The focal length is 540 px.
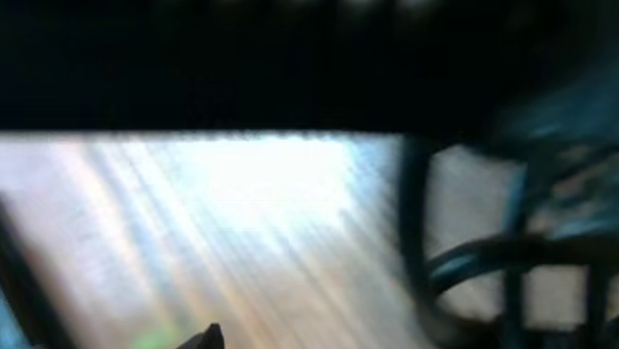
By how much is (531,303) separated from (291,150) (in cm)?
10.1

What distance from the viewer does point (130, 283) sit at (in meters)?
0.294

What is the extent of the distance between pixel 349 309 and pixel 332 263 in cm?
1.8

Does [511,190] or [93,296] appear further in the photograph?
[93,296]

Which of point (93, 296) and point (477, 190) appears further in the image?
point (93, 296)

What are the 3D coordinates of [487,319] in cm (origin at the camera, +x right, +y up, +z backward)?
(5.4, -4.4, -15.7)

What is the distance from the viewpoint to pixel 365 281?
187 millimetres

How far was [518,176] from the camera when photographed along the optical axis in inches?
5.69

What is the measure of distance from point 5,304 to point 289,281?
8.42 inches

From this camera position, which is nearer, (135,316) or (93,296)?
(135,316)

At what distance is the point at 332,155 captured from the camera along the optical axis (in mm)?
190

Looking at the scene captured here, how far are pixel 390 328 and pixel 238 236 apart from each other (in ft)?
0.259

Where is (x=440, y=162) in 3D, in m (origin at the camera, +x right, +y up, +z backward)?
(0.040, 0.004, -0.161)

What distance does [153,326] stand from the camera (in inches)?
11.18

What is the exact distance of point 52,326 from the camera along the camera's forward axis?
1.132 ft

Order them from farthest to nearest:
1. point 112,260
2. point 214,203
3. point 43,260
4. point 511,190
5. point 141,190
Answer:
point 43,260 > point 112,260 > point 141,190 > point 214,203 > point 511,190

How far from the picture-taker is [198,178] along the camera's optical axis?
244 mm

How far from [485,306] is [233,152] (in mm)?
119

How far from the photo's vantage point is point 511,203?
146mm

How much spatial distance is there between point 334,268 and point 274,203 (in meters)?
0.036

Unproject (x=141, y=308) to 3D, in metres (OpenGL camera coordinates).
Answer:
(-0.083, -0.068, -0.289)

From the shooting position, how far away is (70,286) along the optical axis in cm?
33.9

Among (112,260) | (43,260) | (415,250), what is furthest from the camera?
(43,260)
